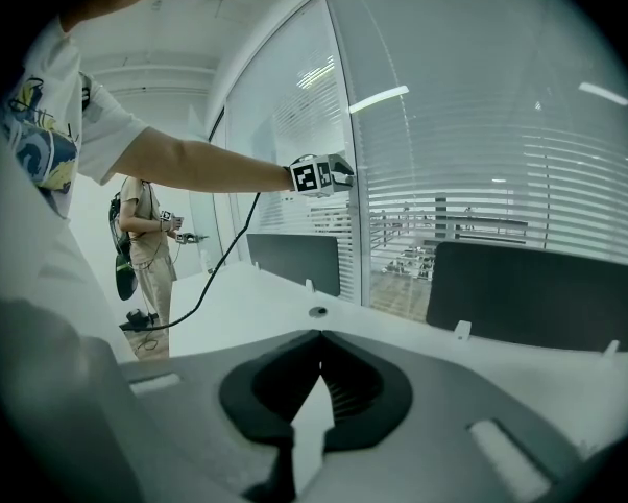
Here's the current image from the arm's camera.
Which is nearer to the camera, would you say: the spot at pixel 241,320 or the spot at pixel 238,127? the spot at pixel 241,320
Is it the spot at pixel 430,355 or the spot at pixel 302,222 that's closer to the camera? the spot at pixel 430,355
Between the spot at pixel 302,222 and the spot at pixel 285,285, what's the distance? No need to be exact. 311 millimeters
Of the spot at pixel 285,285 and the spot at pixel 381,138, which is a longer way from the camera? the spot at pixel 285,285
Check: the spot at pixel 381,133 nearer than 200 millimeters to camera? no
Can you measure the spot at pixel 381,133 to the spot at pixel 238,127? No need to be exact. 1140 millimeters
